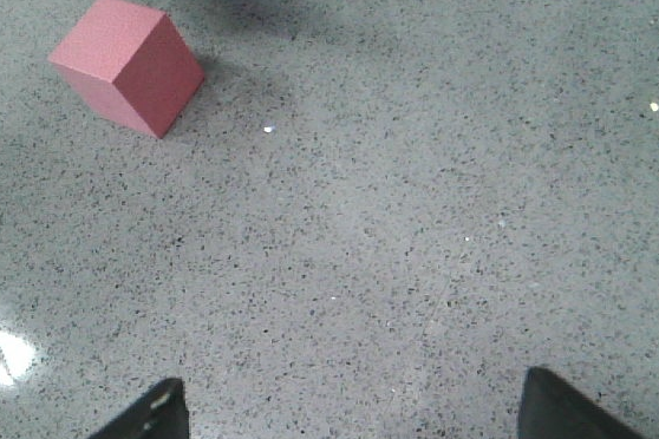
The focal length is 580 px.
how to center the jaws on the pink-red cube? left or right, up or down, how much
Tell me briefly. 14.4 centimeters left and 5.9 centimeters up, roughly.
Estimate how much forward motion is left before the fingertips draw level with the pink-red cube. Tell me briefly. Close to 28.0 centimeters.
